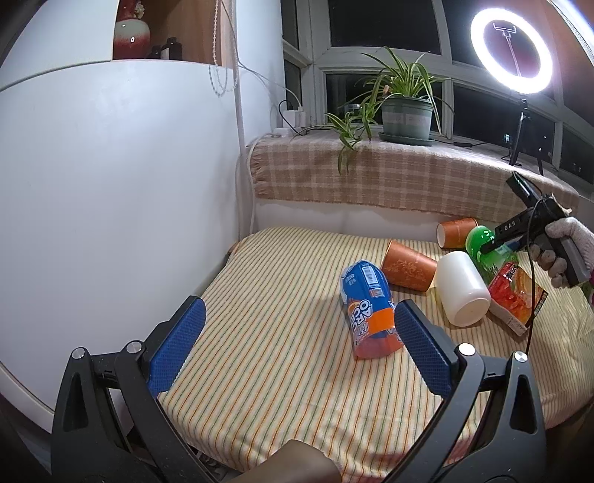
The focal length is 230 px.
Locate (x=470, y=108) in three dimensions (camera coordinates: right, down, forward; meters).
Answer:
(0.888, -0.658, 0.786)

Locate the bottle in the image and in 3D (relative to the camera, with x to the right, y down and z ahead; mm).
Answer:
(479, 242), at (340, 11, 332)

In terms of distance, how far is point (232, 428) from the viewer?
0.16 meters

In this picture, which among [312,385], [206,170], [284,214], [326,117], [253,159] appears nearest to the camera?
[312,385]

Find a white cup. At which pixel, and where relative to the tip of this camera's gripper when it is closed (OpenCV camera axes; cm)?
[462, 292], offset (20.9, 3.6, 10.0)

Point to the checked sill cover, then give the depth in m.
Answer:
(408, 178), 0.417 m

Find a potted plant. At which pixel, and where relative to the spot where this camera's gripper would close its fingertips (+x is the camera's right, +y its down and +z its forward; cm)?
(407,115), offset (25.1, -31.2, 30.2)

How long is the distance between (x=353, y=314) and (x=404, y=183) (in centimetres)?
30.4

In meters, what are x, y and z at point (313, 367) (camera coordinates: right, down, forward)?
(0.017, 0.151, 0.232)

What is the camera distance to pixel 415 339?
8.1 centimetres

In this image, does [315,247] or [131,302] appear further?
[315,247]

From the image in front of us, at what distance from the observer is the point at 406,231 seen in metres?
0.47

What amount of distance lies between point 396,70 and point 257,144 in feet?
1.28

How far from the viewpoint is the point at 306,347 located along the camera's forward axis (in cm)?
25.7

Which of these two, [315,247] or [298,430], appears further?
[315,247]

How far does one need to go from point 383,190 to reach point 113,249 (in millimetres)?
486

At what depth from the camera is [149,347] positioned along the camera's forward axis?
6.5 cm

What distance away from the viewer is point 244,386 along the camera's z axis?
0.21 metres

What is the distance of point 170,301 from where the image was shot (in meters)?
0.34

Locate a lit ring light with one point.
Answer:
(512,52)

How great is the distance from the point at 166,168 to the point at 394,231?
0.47 m

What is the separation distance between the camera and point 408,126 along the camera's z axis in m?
0.45

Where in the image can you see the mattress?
(278, 372)
